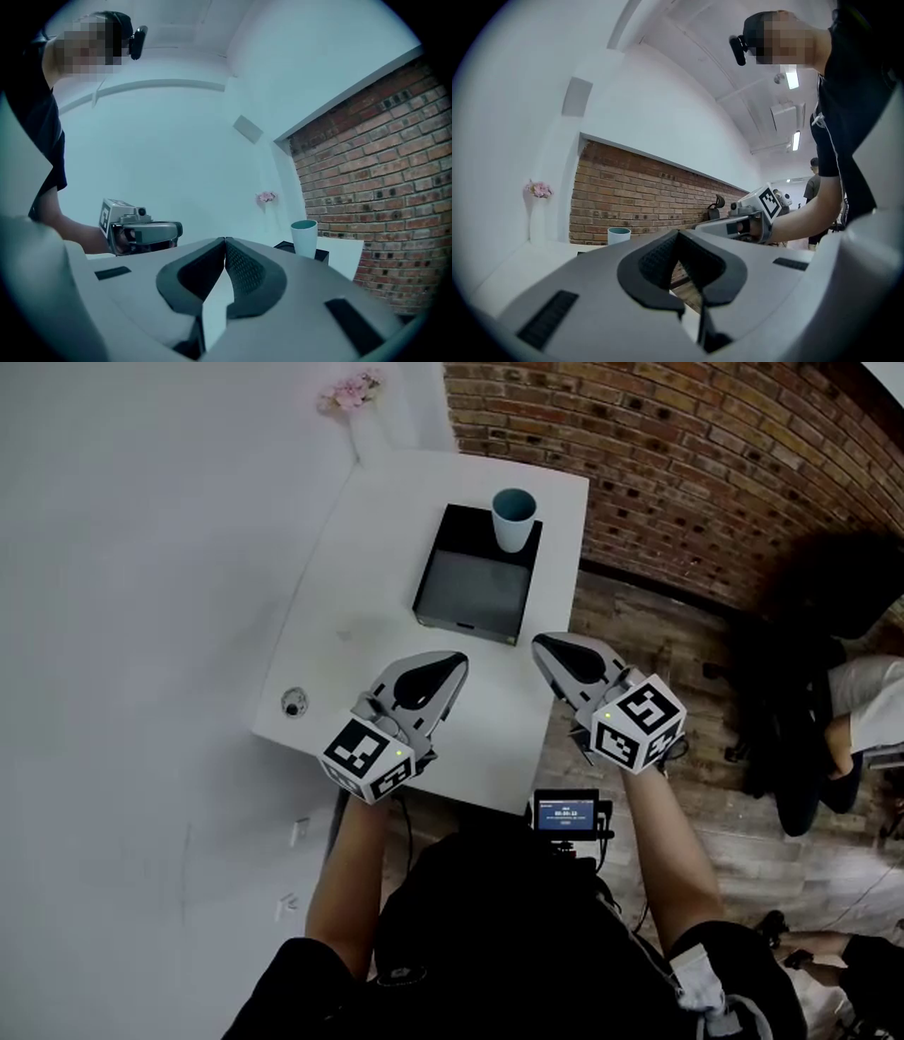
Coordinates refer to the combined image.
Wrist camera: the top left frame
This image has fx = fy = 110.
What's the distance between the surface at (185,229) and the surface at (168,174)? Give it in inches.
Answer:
About 12.5 in apart.
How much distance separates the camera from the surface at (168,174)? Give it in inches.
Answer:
The depth is 21.9 in.
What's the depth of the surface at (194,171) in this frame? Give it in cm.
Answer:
About 61.5 cm.
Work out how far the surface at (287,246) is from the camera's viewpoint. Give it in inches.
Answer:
Roughly 13.7 in from the viewpoint.
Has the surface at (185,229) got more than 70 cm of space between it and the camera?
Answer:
no
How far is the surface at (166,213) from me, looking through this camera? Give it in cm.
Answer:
It's roughly 51.0 cm from the lens.
